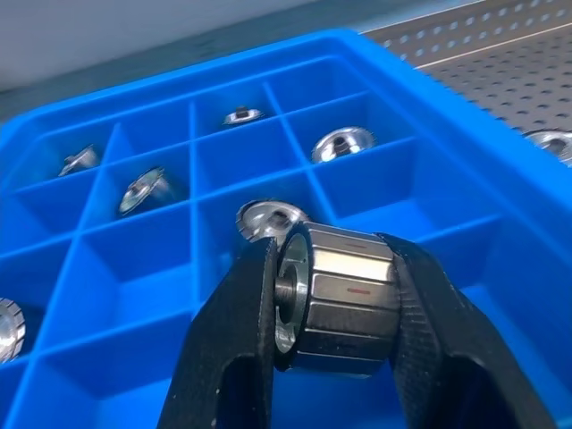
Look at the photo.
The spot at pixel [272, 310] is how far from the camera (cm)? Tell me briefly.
The spot at pixel [272, 310] sits 6.6 centimetres from the camera.
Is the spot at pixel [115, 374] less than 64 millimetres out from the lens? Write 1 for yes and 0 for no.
0
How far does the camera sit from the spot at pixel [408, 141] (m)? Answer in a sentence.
The estimated depth of the spot at pixel [408, 141] from the camera is 0.150 metres.
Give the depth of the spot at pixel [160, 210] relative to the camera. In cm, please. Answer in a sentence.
The spot at pixel [160, 210] appears at a camera distance of 15.2 centimetres.
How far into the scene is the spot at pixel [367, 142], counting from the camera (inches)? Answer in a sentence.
The estimated depth of the spot at pixel [367, 142] from the camera is 6.8 inches.
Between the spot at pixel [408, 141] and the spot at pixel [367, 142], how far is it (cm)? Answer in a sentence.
The 3D distance between the spot at pixel [367, 142] and the spot at pixel [408, 141] comes to 2.6 centimetres.
